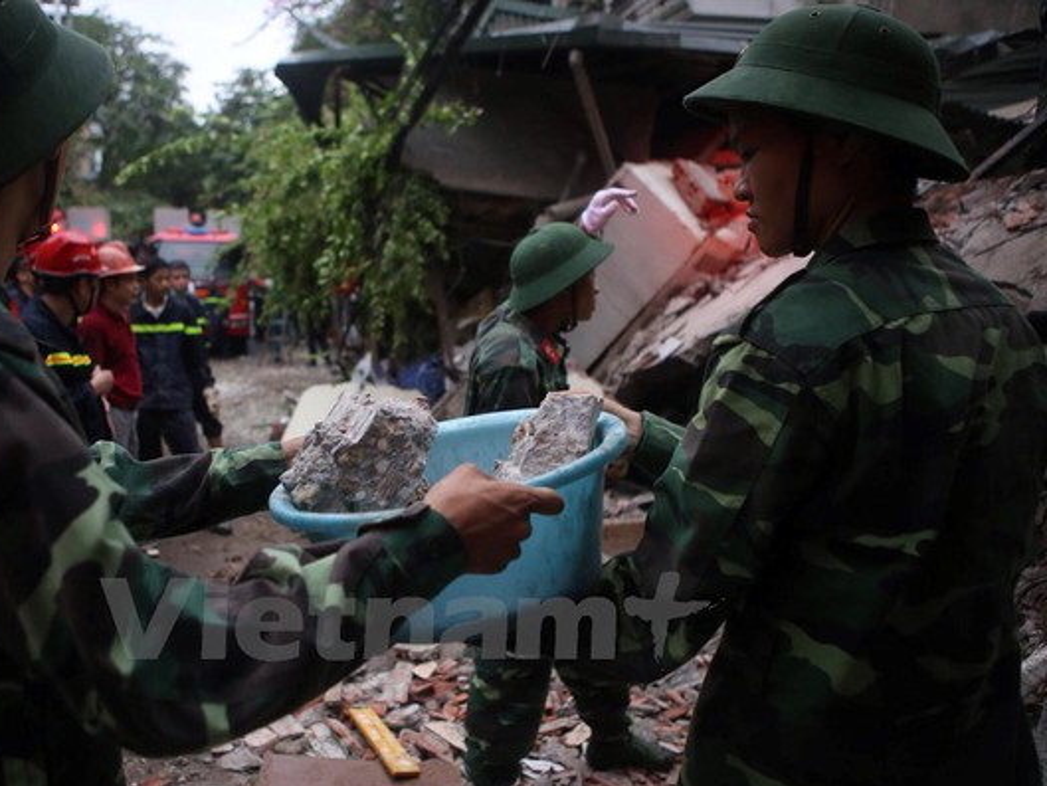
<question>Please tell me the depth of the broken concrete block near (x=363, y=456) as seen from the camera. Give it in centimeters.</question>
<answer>190.5</answer>
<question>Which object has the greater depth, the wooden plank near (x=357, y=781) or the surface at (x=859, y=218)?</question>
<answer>wooden plank near (x=357, y=781)</answer>
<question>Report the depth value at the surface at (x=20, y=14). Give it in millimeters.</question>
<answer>1614</answer>
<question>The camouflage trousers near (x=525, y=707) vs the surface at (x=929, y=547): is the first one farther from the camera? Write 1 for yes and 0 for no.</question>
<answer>1</answer>
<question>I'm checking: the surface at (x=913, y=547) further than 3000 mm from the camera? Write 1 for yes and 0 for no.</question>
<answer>0</answer>
